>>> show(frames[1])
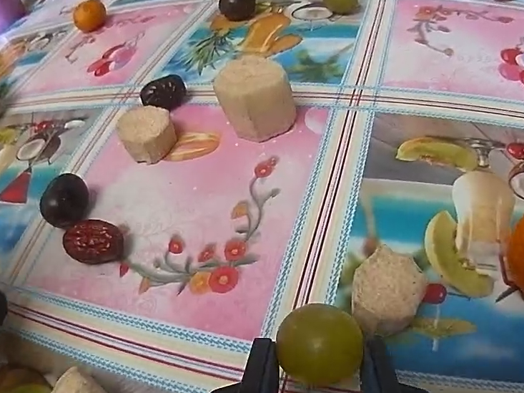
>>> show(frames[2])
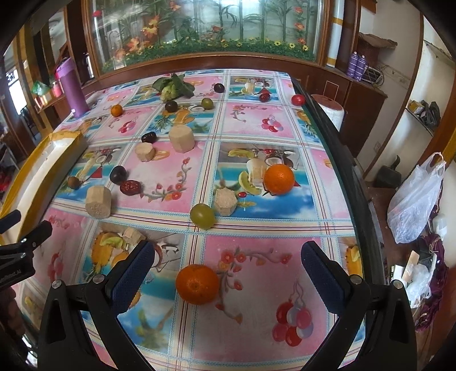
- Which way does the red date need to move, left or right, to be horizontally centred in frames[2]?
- right
